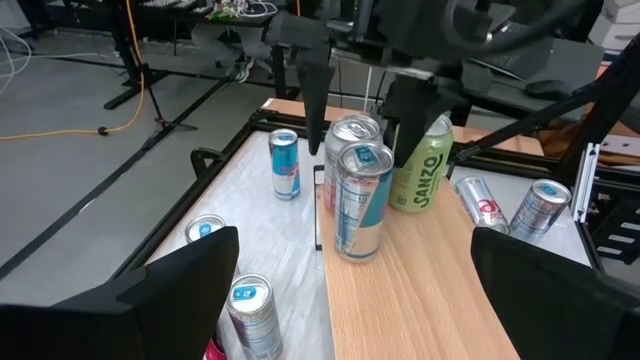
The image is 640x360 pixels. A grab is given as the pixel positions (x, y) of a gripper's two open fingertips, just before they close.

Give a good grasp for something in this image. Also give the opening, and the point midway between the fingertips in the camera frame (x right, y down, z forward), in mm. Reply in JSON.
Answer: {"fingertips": [[264, 151], [303, 152]], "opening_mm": 72, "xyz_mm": [-72, -58, 599]}

